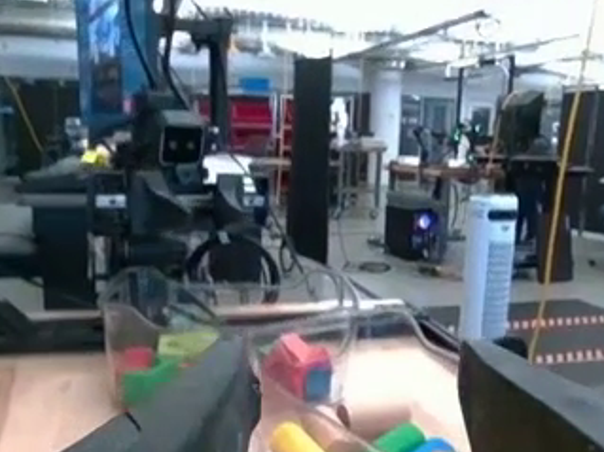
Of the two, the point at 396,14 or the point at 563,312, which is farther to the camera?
the point at 396,14

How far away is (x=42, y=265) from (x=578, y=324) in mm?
3492

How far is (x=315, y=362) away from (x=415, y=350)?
21.9 cm

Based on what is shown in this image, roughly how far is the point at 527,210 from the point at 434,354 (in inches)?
169.31

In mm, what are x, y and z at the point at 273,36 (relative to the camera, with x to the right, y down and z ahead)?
(-247, -1658, 5491)

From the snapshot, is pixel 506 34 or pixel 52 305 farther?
pixel 506 34

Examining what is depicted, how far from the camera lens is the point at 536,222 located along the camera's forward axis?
15.631ft

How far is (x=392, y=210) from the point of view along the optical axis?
5357 millimetres

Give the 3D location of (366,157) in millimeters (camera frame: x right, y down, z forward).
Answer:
(584, -613, 5624)

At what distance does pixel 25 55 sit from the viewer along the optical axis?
184.19 inches

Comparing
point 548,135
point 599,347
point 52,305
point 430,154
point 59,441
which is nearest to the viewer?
point 59,441

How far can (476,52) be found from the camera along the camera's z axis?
5.70 metres

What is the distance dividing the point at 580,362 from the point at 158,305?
2987mm

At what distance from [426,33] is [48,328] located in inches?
209.93

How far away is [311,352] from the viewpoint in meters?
0.60

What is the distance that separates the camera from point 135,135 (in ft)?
2.17

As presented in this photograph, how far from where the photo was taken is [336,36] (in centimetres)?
553.4

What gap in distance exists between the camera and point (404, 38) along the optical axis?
5563 millimetres

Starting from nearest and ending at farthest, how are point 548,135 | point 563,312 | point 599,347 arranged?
point 599,347
point 563,312
point 548,135

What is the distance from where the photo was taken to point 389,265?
525.8cm

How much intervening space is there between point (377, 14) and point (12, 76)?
3.08 metres

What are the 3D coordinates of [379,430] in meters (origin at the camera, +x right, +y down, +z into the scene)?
(0.069, 0.182, 0.540)
